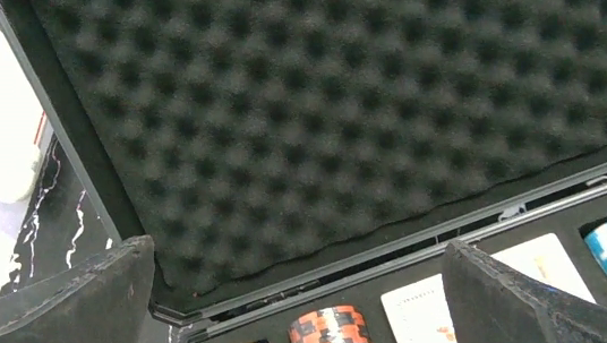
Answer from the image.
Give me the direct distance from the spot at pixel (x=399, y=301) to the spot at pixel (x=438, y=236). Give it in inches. It comes to 1.6 in.
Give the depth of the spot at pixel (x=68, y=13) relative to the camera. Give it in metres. About 0.247 m.
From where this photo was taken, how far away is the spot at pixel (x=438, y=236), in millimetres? Close to 254 mm.
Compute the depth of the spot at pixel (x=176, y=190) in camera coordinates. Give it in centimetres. 27.1 cm, roughly.
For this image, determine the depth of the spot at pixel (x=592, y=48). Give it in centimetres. Approximately 25.6 cm.
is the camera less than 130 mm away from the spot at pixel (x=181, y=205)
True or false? false
